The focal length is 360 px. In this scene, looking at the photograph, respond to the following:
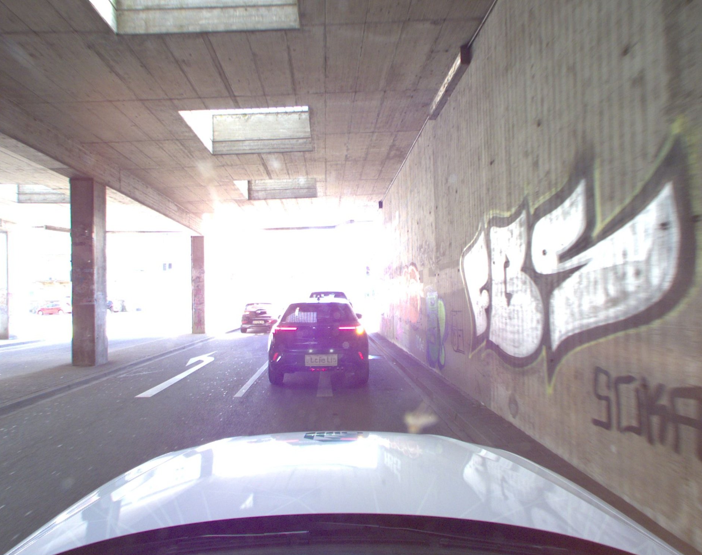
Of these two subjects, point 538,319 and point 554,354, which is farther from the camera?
point 538,319

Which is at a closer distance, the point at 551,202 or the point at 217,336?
the point at 551,202

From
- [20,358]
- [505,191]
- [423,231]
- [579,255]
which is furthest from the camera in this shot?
[20,358]

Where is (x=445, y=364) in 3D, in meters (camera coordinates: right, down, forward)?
(1.61, 1.51, 6.30)

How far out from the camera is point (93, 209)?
24.8 feet

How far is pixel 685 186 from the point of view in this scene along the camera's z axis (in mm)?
2186

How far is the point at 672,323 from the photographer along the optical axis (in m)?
2.25

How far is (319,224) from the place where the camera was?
54.1ft

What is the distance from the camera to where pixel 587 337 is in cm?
294

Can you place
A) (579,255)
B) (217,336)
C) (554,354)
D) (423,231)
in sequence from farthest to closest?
(217,336)
(423,231)
(554,354)
(579,255)

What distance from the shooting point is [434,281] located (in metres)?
6.84

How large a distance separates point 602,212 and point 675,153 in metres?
0.60

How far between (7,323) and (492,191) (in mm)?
18669

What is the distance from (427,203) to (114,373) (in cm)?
725

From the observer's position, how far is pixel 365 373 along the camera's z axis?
598cm

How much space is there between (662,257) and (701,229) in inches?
10.7

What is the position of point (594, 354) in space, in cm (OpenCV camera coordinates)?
(186, 59, 286)

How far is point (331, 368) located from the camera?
18.9ft

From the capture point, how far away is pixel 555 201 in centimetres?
334

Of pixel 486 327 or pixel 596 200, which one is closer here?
pixel 596 200

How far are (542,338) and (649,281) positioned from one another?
1.26 metres

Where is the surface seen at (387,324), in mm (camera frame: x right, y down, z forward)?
(1211, 1607, 12329)

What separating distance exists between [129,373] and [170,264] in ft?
160
